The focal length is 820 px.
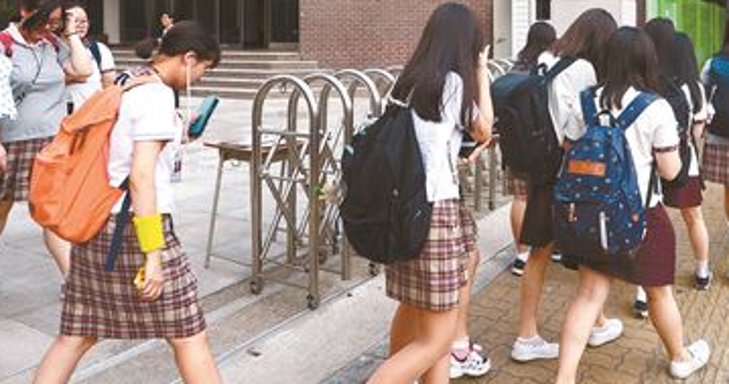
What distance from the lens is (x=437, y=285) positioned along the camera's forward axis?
293 cm

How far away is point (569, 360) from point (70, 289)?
6.65 feet

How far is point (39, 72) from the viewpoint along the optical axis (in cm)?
486

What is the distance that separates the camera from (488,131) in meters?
2.98

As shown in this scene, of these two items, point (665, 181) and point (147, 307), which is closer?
point (147, 307)

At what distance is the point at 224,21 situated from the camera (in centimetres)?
2615

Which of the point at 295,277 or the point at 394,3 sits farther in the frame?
the point at 394,3

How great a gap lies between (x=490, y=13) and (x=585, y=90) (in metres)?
16.5

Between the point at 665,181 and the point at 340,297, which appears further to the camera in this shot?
the point at 340,297

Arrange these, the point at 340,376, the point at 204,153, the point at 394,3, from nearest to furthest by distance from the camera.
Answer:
the point at 340,376, the point at 204,153, the point at 394,3

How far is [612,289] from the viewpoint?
5.25m

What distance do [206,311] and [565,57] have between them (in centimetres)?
256

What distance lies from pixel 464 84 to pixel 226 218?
189 inches

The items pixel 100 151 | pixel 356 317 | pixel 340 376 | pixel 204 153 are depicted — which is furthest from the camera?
pixel 204 153

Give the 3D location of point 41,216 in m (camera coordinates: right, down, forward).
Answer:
(-1.07, 0.08, 2.83)

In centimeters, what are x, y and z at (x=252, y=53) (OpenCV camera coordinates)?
(-293, -366, 2183)

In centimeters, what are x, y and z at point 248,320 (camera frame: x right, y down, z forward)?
(-65, 72, 473)

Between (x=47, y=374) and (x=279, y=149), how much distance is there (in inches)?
96.6

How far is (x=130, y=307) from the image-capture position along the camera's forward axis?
9.64 ft

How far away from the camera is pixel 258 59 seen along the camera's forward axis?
70.0 ft

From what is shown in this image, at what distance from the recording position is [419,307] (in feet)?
9.76

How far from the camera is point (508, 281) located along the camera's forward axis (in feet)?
18.1

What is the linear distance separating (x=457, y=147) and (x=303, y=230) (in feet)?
10.3
